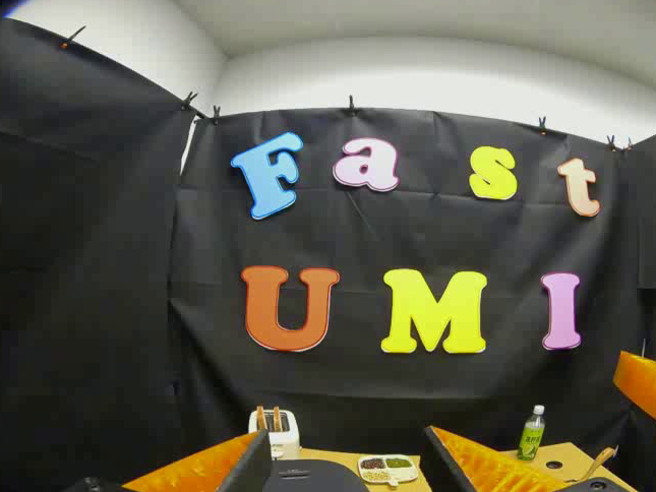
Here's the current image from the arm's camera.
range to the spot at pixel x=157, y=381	33.0 in.
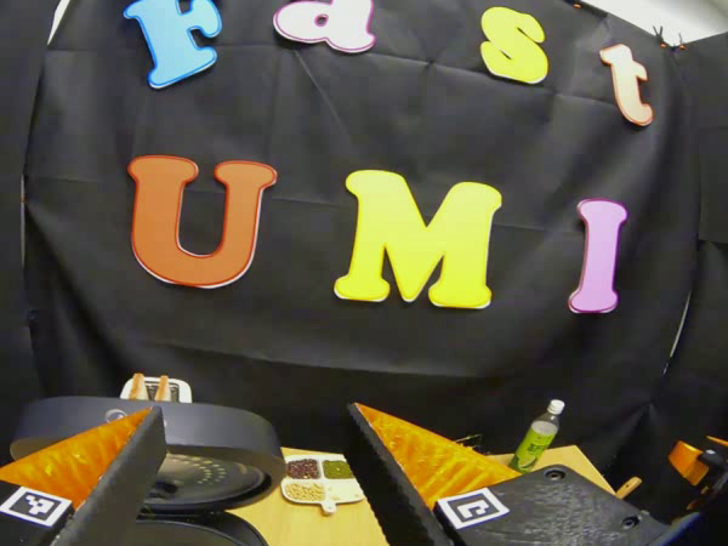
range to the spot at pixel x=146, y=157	26.8 in.
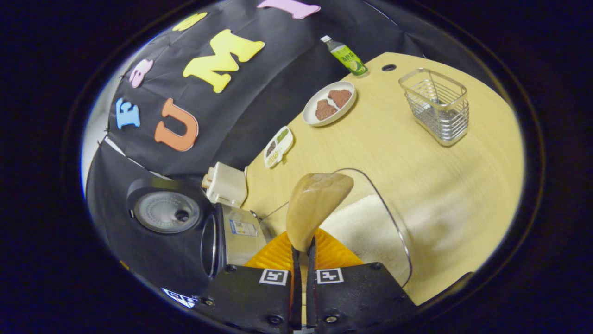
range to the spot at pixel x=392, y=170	8.7 in.
